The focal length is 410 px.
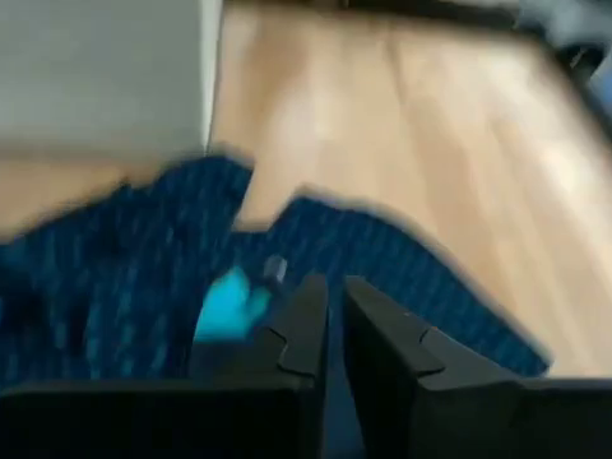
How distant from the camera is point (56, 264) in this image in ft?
0.694

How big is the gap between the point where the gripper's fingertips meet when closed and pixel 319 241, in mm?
197

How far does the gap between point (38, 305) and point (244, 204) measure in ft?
0.560

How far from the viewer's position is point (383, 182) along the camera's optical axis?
37.7 cm

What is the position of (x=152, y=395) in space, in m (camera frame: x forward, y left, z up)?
(0.034, 0.013, -0.014)

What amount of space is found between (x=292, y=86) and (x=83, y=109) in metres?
0.217

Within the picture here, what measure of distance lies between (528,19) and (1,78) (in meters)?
0.657

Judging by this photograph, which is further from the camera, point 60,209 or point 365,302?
point 60,209

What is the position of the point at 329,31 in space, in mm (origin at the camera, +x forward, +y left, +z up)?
(530, -30, 253)

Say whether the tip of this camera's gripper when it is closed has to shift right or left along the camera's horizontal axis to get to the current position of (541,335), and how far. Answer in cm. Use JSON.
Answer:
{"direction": "right", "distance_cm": 16.6}

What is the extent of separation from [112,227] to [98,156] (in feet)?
0.295

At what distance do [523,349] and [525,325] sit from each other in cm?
3.2

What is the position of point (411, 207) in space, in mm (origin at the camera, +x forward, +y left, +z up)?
(364, -91, 19)

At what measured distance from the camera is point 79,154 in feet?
1.086

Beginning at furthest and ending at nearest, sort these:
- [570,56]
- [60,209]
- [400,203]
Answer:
[570,56] > [400,203] > [60,209]

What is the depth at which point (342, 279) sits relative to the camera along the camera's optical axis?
28.5 cm

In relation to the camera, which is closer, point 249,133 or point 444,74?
point 249,133

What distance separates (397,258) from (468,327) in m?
0.069

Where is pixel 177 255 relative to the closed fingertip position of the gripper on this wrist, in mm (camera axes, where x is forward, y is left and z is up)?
(145, 86, 2)

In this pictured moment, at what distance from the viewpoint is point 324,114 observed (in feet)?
1.385

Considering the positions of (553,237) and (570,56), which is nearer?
(553,237)

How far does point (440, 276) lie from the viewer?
0.321 meters

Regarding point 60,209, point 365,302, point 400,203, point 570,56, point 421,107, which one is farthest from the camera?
point 570,56

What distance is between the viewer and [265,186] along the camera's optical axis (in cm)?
34.8

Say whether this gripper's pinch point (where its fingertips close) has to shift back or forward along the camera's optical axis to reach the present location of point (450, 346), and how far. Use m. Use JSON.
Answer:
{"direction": "back", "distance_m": 0.040}

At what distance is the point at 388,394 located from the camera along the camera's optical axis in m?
0.071

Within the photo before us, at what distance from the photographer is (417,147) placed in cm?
41.6
